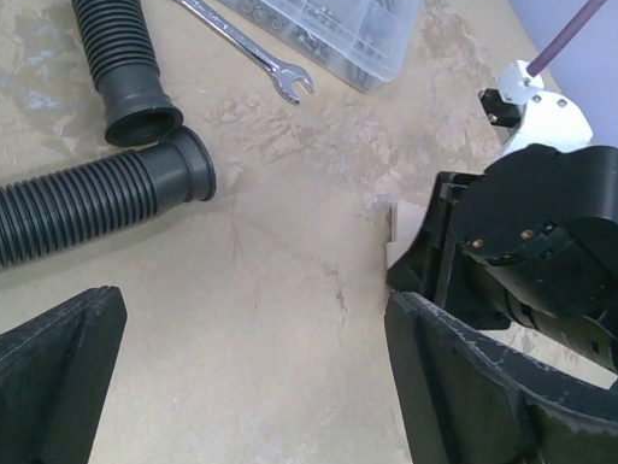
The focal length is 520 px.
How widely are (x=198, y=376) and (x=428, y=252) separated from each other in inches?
6.90

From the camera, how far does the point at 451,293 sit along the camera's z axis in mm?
317

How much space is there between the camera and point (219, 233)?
1.251 ft

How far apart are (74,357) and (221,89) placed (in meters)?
0.335

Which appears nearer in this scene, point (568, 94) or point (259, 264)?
point (259, 264)

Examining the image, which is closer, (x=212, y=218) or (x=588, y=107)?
(x=212, y=218)

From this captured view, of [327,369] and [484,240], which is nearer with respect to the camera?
[484,240]

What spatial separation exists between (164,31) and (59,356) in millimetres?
356

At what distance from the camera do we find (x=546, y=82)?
0.660 metres

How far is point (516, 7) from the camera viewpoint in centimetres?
70.0

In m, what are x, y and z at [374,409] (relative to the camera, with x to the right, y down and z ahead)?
(0.050, 0.137, 0.408)

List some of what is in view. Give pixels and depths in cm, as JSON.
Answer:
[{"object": "wrench", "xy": [225, 29], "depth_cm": 42.7}]

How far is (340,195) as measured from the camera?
44.5 cm

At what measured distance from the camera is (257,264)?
39.0cm

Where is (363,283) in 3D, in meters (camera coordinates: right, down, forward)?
(0.044, 0.043, 0.434)

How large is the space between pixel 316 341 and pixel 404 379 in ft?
0.879

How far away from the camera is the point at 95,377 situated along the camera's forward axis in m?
0.126

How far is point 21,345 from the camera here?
95mm
